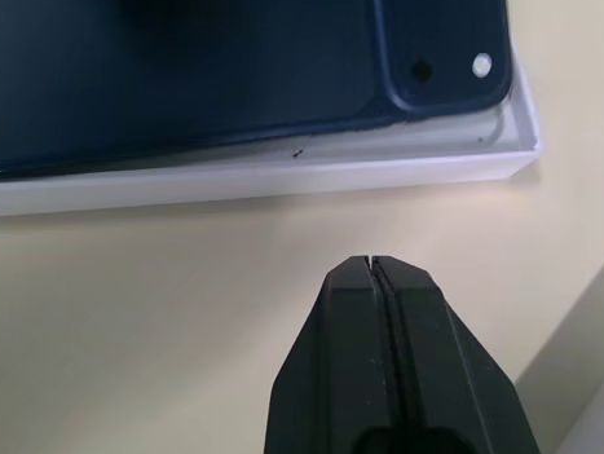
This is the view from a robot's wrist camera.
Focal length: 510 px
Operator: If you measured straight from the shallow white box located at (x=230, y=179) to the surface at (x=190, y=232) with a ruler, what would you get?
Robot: 0.018 metres
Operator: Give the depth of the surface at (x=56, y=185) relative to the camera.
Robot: 0.122 metres
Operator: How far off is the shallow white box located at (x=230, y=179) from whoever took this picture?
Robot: 0.133 metres
